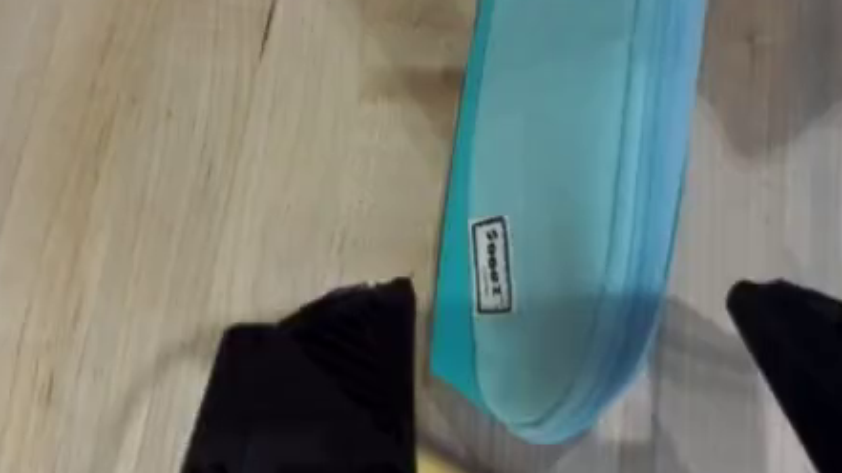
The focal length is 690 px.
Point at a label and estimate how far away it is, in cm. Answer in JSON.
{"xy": [491, 237], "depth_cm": 22.9}
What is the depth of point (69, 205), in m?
0.29
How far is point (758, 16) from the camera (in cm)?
30.6
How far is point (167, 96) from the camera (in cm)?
30.0
